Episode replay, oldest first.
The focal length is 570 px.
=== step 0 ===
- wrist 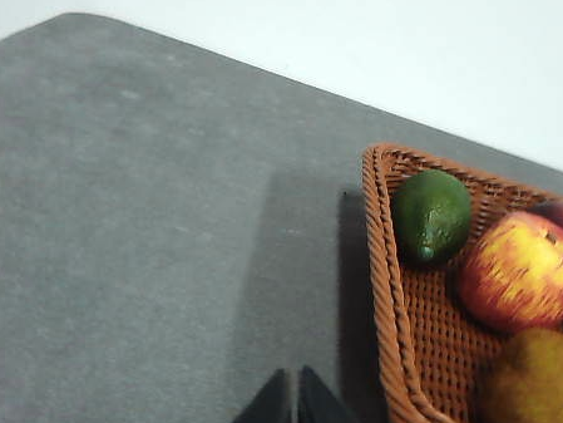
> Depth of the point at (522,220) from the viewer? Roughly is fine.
34 centimeters
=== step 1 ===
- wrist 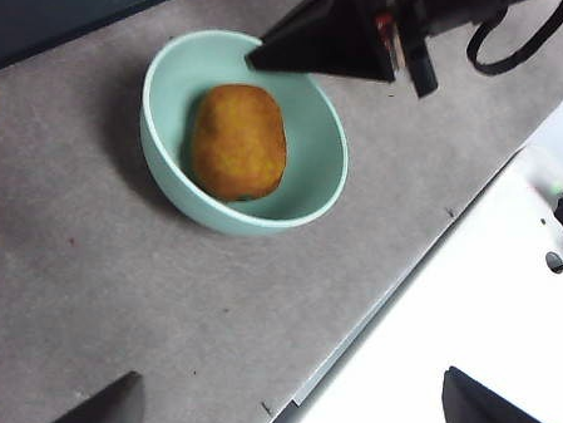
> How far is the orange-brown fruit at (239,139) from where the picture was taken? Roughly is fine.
32 centimeters
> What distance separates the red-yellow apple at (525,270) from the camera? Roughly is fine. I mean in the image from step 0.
32 centimeters
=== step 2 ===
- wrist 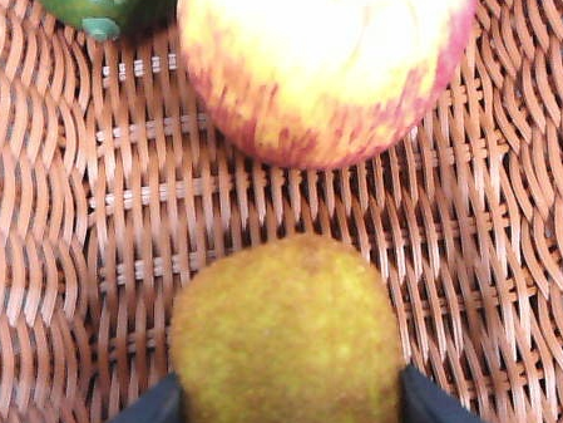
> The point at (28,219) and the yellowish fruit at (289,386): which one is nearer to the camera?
The yellowish fruit at (289,386)
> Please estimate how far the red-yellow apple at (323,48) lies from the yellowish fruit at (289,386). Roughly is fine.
7 centimeters
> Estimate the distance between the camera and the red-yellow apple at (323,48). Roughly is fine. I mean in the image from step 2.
12 centimeters
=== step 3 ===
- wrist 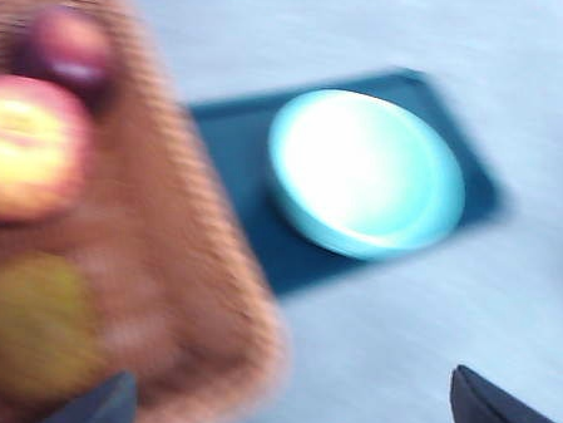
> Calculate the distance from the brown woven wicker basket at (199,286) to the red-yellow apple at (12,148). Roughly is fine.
12 centimeters
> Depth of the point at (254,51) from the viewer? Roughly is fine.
48 centimeters
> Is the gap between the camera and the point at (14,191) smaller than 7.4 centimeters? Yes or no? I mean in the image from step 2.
No
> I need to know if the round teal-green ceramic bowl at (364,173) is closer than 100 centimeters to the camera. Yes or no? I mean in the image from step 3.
Yes
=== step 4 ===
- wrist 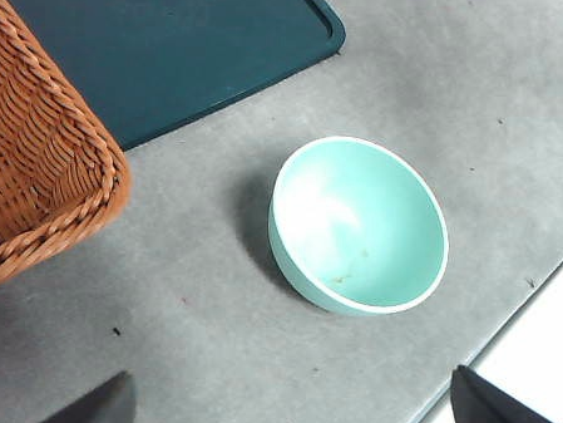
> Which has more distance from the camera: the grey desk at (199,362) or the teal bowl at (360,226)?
The teal bowl
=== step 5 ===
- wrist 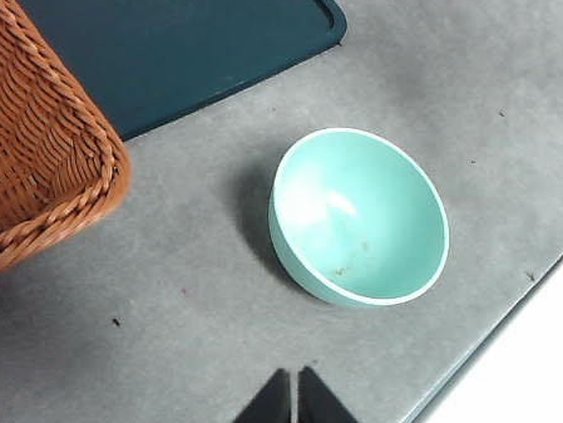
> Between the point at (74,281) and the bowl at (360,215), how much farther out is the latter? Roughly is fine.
8 centimeters
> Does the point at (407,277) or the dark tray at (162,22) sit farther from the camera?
The dark tray at (162,22)
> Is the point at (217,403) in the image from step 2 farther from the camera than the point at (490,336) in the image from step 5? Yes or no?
No
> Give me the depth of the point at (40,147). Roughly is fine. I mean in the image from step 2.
16 centimeters
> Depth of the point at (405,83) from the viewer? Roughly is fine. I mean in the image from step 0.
71 centimeters
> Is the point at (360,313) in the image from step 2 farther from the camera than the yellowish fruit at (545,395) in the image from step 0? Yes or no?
No
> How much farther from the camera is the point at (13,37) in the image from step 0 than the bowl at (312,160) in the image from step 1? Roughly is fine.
19 centimeters
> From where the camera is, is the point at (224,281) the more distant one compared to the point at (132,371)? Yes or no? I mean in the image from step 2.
No
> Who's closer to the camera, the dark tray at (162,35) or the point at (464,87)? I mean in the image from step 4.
The dark tray at (162,35)
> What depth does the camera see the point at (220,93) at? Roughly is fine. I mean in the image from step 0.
60 centimeters
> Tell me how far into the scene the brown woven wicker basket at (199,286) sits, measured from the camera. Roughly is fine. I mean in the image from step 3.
31 centimeters
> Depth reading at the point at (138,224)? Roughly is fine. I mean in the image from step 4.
35 centimeters
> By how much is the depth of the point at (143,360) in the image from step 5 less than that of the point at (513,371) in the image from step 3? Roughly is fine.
8 centimeters
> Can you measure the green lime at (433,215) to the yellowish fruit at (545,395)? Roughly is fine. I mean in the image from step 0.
14 centimeters
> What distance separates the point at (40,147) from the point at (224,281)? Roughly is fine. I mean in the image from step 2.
8 centimeters
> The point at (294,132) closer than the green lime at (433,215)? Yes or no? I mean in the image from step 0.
No
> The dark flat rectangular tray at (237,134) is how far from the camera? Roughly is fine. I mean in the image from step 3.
43 centimeters
